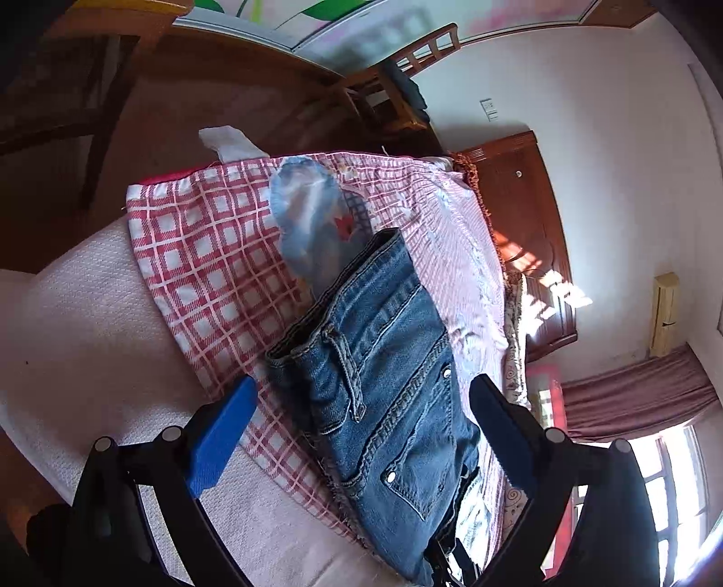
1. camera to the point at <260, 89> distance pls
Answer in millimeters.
846mm
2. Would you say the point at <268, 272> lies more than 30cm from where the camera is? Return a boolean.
false
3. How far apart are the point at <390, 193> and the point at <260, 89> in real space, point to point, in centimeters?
103.9cm
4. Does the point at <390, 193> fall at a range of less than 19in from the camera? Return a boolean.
true
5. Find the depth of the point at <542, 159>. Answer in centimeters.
138.1cm
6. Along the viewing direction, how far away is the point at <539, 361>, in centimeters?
199.3cm
